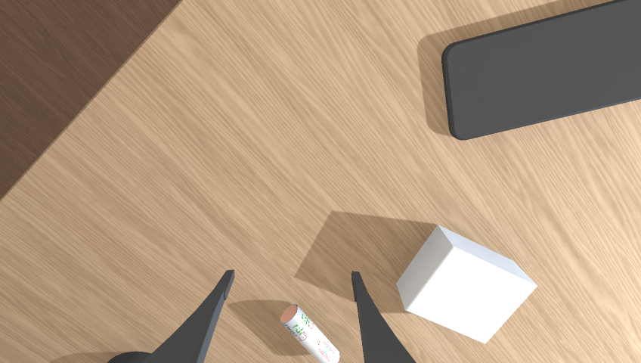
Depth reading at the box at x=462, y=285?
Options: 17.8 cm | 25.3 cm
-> 25.3 cm
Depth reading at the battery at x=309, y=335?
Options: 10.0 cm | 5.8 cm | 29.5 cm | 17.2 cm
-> 29.5 cm
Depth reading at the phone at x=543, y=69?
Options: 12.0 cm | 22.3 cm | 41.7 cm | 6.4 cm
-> 22.3 cm
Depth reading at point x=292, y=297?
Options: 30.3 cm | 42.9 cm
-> 30.3 cm
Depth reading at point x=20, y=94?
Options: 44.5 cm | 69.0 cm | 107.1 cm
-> 107.1 cm
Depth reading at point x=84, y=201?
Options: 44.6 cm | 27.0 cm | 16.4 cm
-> 27.0 cm
